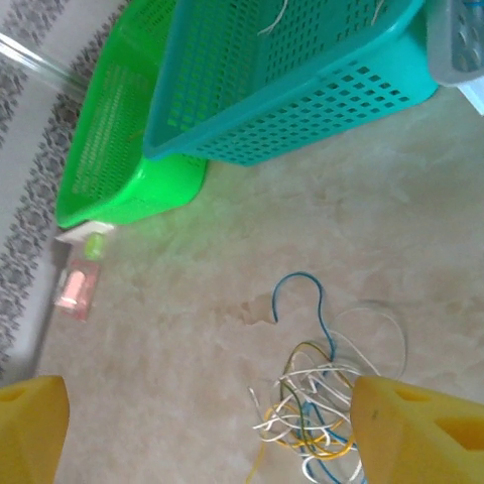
**Question:** How much should the claw move across and up or down to aim at the teal basket at (240, 88)?
**Answer:** Right by 3.7 cm, then up by 4.0 cm.

**Question:** How far must the jaws travel forward to reach the level of the green basket at (134, 184)?
**Answer:** 31.6 cm.

**Question:** How far does the TCP still need to travel forward to reach the level of the teal basket at (240, 88)?
**Answer:** 39.8 cm.

**Question:** Give the horizontal offset in the image from the fingertips to the green basket at (134, 184).
**Answer:** Left by 7.3 cm.

